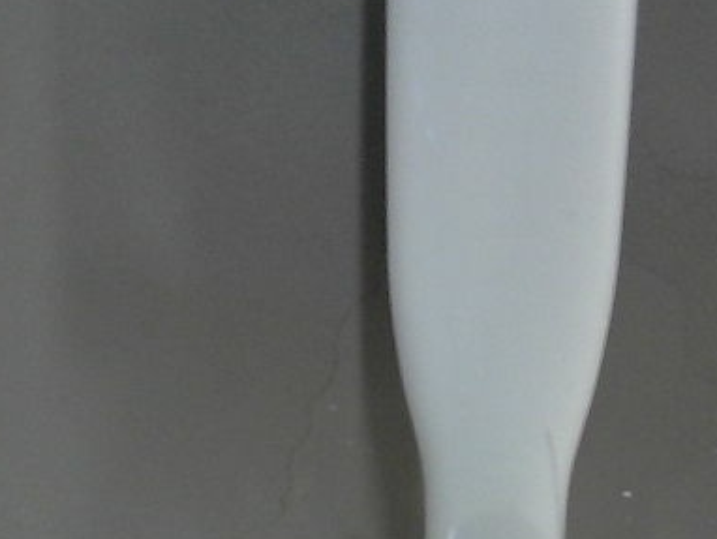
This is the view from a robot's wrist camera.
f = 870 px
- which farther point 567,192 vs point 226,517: point 226,517
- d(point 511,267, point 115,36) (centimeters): 10.1
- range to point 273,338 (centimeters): 20.2
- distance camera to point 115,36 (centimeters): 19.7
